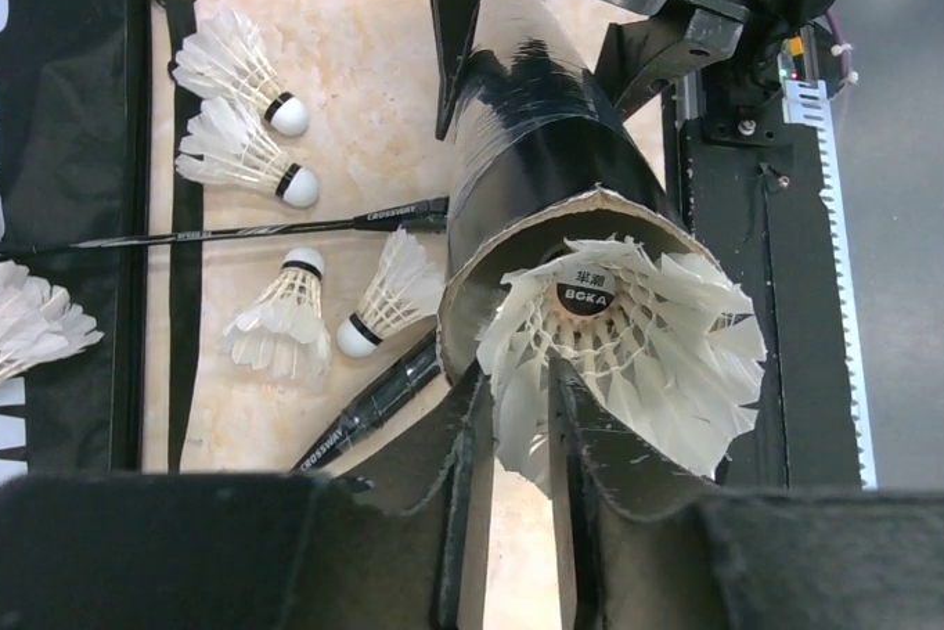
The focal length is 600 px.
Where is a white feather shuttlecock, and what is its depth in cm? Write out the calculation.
Position in the image: (402, 297)
Edge pixels: (368, 288), (423, 318)
Size in the image = √((423 - 368)² + (318 - 288)²) = 63 px
True size ≈ 3.9 cm
Depth = focal length × true size / size in the image = 600 × 3.9 / 63 = 37.1 cm
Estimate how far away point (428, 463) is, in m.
0.09
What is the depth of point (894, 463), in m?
0.42
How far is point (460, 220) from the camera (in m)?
0.15
